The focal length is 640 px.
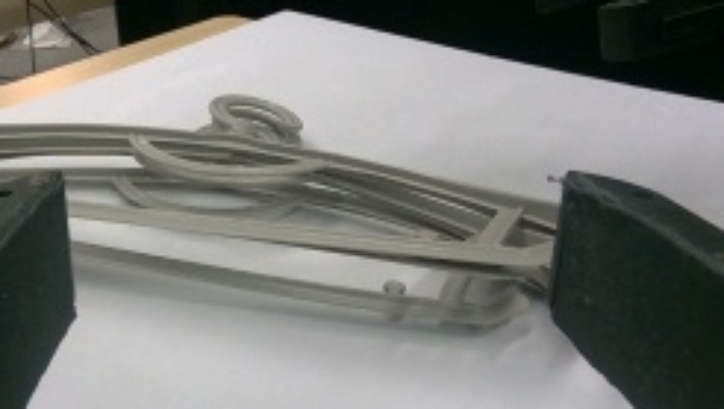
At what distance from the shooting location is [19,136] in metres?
0.342

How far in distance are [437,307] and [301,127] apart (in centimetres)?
17.7

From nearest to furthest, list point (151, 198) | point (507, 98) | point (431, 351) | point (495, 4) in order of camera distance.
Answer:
point (431, 351)
point (151, 198)
point (507, 98)
point (495, 4)

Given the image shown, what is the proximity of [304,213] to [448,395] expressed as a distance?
13.6 centimetres

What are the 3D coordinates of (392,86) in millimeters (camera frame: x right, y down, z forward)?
(24, -99, 540)

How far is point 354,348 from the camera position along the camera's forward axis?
0.942 feet

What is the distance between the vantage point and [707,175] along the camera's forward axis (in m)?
0.453

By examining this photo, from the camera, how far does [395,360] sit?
0.931 feet

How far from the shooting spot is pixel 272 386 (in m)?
0.262

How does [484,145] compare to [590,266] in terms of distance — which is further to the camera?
[484,145]

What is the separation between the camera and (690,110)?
21.28 inches

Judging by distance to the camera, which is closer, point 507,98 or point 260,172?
point 260,172

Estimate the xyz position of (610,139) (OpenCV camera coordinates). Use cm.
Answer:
(17.4, -4.7, 48.6)

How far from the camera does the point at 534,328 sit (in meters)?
0.314

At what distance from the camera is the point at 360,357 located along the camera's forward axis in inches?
11.14

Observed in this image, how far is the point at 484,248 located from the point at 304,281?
0.082m

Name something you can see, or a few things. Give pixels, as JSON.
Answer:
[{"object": "hangers", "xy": [195, 198]}]

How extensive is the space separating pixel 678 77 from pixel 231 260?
835mm
